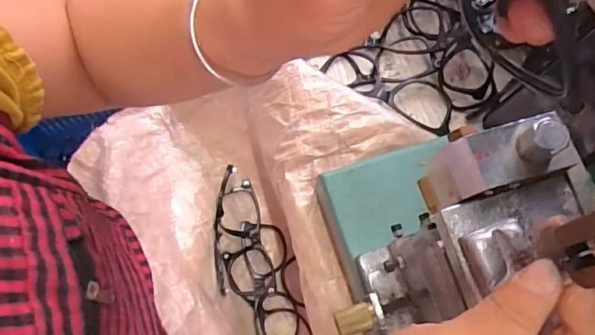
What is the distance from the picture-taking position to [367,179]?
40.4 cm

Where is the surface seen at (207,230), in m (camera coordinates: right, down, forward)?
(-0.100, 0.071, 0.536)

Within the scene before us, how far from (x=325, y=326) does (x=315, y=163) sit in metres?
0.145

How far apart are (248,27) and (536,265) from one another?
0.158 m

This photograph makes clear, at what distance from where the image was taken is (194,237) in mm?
524

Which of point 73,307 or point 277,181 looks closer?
point 73,307

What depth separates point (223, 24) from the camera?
0.225m

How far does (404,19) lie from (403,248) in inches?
10.45

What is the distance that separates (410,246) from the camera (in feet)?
1.106

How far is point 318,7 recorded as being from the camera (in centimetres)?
17.1

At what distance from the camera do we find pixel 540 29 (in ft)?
0.513

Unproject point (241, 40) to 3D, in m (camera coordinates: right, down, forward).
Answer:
(-0.025, -0.058, 0.219)

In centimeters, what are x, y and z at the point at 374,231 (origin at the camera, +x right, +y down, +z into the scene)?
(6.3, 5.3, 39.4)

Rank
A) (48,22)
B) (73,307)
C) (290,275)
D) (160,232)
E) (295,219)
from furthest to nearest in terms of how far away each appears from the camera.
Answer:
(290,275) → (160,232) → (295,219) → (48,22) → (73,307)

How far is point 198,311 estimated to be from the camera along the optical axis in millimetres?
467

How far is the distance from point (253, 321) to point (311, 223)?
16.2 cm

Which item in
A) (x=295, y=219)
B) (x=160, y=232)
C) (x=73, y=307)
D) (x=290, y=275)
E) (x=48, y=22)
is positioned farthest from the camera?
(x=290, y=275)

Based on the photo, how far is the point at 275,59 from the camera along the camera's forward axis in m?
0.254

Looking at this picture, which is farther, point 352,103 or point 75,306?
point 352,103

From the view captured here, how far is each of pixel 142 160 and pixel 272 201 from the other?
5.96 inches

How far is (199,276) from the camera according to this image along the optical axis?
1.661 ft

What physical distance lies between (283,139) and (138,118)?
0.203 meters

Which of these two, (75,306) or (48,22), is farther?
(48,22)
